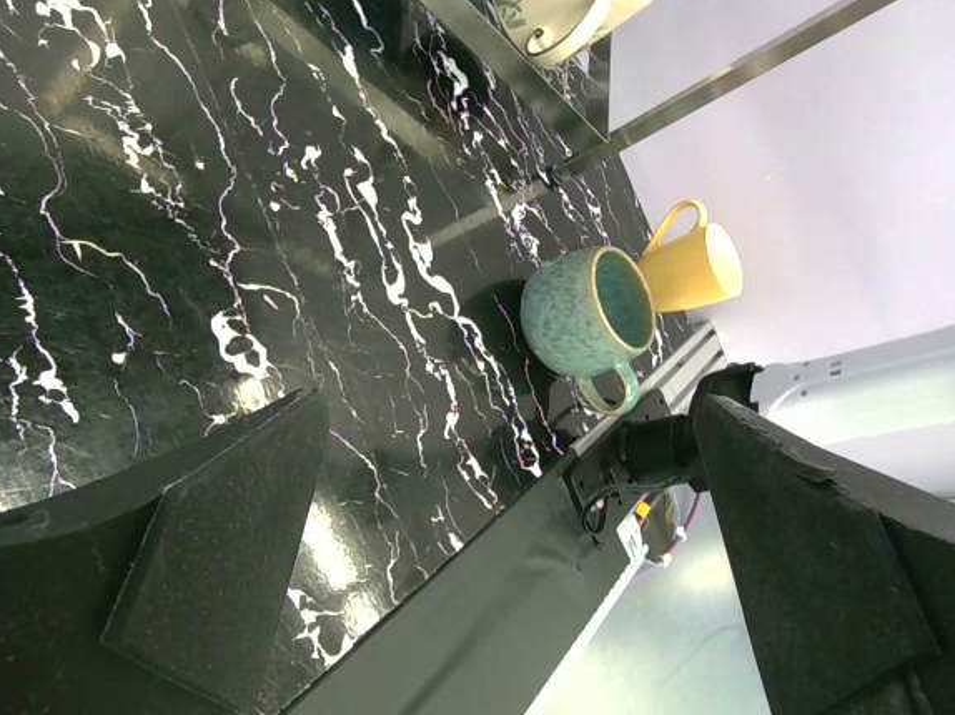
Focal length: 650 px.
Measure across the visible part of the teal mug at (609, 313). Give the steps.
Physical span ~ 11.5 cm
Opposite edges: (553, 370), (643, 280)
Apparent span = sqrt((643 - 553)**2 + (370 - 280)**2) = 127 px
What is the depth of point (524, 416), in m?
0.533
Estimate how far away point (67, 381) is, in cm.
29.7
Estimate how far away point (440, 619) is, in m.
0.412
